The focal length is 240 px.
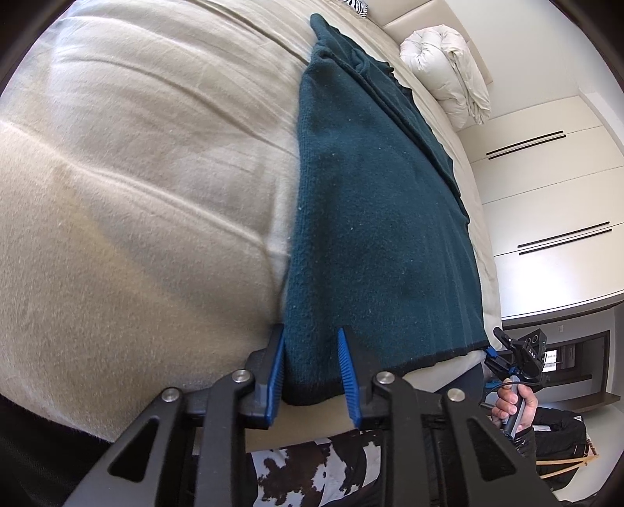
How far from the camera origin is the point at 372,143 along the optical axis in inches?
8.51

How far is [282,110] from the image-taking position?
140 millimetres

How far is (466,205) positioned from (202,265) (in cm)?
70.4

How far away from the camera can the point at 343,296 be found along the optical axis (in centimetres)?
14.0

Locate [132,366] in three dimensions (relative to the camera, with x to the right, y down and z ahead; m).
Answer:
(-0.062, 0.034, 0.061)

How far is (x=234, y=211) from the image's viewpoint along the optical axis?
0.347 feet

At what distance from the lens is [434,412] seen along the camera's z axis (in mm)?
60

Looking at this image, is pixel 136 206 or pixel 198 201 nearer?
pixel 136 206

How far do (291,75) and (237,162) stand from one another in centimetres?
12.2

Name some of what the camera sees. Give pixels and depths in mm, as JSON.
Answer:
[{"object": "teal garment", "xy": [374, 218], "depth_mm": 177}, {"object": "bed", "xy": [136, 187], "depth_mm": 74}]

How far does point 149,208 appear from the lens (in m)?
0.077

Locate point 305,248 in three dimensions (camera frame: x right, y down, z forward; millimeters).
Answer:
(-3, -11, 126)

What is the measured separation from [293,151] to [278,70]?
89 millimetres

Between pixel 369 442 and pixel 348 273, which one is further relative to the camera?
pixel 369 442

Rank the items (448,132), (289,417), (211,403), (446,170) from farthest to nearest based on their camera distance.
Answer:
(448,132) > (446,170) > (289,417) > (211,403)

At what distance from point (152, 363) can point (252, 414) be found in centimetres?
4.1

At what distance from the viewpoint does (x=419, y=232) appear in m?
0.230

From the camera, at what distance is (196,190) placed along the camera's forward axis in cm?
9.4
